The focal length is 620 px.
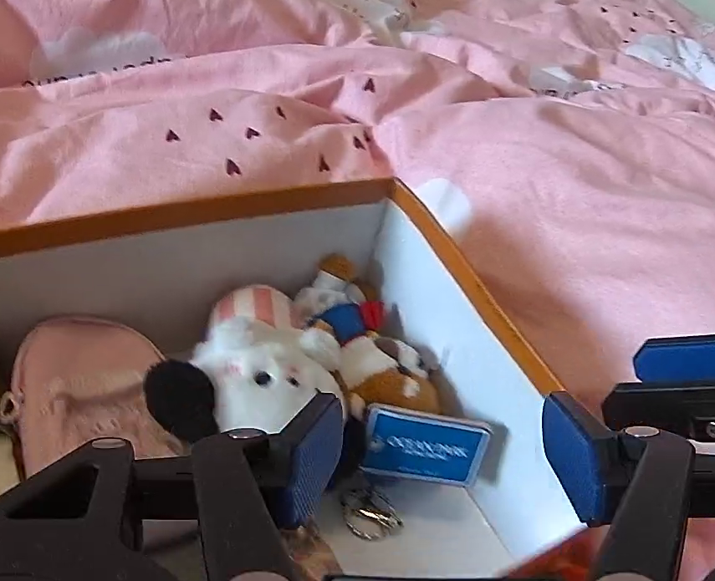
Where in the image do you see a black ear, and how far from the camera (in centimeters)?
[181, 399], 26.9 centimeters

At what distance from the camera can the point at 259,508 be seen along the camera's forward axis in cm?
8.2

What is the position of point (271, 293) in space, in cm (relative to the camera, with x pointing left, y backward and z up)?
(4.7, -34.0, -0.2)

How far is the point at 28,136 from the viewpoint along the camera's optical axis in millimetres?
424

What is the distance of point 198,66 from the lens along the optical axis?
1.748ft

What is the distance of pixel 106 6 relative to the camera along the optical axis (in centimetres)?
51.8

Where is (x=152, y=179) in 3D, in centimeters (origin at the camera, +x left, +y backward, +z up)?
(13.7, -39.3, 7.1)

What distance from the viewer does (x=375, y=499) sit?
0.329 meters

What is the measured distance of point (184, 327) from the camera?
35.1 centimetres

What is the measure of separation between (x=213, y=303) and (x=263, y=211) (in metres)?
0.066

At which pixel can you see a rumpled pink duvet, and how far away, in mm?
(525, 100), 470 mm

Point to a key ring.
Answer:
(371, 515)

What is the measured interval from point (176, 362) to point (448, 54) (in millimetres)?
510

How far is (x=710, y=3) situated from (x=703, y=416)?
8.051ft

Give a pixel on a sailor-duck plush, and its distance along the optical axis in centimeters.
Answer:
(341, 302), 36.8 centimeters

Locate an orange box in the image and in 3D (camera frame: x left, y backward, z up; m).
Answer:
[133, 221], at (0.108, -0.284, 0.032)

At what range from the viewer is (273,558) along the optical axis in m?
0.070

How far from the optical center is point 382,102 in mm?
525

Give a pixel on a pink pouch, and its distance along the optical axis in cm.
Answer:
(81, 377), 27.2 cm

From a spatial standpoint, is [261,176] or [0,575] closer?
[0,575]

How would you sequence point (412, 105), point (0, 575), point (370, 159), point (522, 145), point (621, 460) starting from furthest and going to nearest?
1. point (412, 105)
2. point (370, 159)
3. point (522, 145)
4. point (621, 460)
5. point (0, 575)

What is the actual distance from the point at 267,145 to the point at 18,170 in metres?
0.183

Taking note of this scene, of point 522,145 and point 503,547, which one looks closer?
point 503,547
